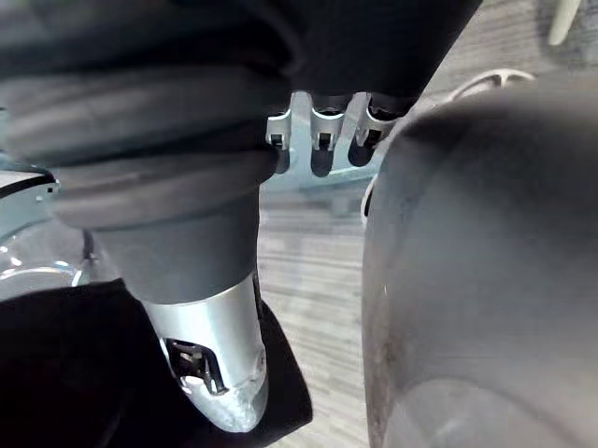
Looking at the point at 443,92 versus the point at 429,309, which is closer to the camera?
the point at 429,309

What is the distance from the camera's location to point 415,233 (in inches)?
3.73

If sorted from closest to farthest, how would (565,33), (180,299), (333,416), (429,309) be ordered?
(180,299) < (429,309) < (565,33) < (333,416)

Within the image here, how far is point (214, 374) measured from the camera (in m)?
0.074

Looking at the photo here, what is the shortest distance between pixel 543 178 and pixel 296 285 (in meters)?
0.715

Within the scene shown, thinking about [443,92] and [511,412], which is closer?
[511,412]

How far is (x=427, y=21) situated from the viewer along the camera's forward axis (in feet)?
0.181

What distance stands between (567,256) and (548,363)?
0.025m

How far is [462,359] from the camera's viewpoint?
0.074 metres

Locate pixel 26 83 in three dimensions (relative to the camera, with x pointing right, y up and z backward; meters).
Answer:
(-0.036, 0.021, -0.038)

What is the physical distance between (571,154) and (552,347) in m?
0.053

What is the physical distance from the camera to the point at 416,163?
10.5 cm

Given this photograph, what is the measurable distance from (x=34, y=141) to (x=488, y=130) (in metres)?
0.120

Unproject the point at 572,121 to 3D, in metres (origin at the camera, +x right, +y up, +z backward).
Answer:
(0.084, 0.033, -0.082)

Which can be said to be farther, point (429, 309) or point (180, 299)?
point (429, 309)

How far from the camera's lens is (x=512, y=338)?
0.067 m

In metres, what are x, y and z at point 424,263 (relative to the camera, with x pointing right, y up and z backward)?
(0.043, -0.010, -0.089)

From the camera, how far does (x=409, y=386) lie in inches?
3.42

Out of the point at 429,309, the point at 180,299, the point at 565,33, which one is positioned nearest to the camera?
the point at 180,299

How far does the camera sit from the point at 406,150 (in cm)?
11.2

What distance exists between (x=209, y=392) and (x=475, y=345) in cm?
7.1

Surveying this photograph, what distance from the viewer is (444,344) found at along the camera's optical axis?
0.258ft

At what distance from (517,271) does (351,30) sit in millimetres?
69
